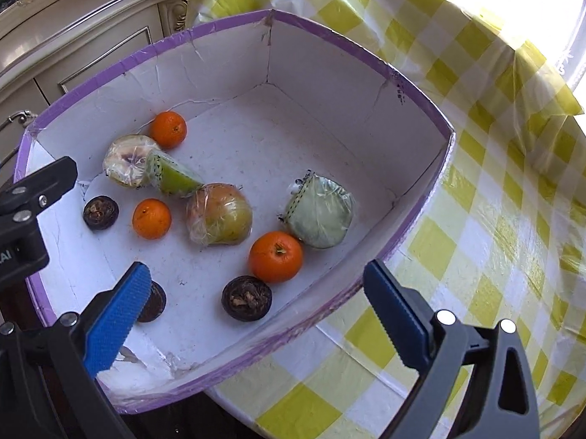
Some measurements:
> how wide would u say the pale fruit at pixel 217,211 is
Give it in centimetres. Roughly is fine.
6 centimetres
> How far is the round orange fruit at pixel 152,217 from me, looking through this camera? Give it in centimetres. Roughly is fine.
22 centimetres
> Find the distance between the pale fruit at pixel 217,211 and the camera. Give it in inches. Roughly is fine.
9 inches
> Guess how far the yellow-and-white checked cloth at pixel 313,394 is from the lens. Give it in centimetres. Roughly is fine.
18 centimetres
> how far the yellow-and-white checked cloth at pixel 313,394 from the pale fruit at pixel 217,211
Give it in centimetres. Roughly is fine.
19 centimetres
